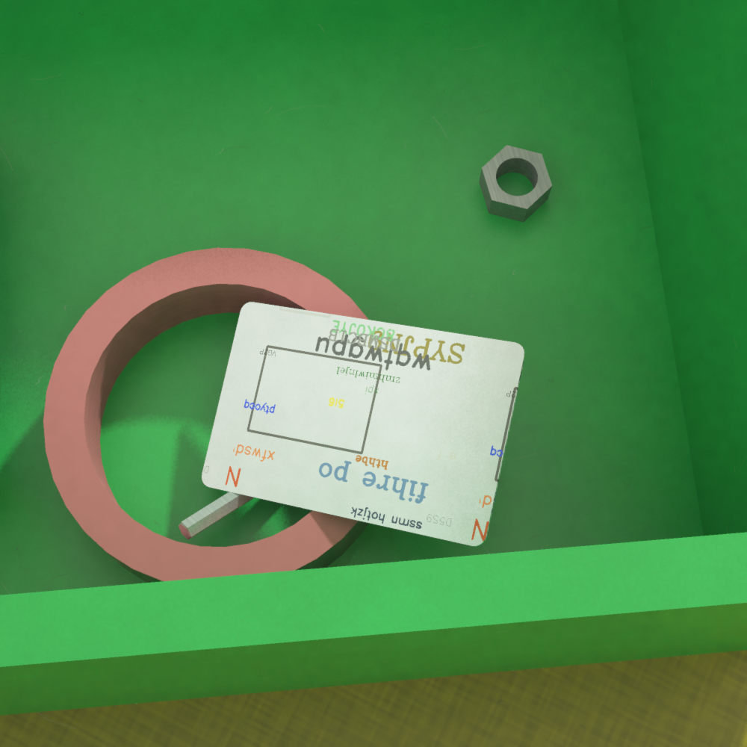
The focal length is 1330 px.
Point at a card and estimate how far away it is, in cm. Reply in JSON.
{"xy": [365, 420], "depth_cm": 36.0}
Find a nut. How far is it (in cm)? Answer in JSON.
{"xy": [523, 166], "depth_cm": 41.4}
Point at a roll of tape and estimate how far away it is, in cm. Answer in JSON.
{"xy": [98, 370], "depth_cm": 37.8}
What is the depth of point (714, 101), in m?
0.342
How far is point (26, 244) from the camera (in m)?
0.410
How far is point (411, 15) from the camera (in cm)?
43.6
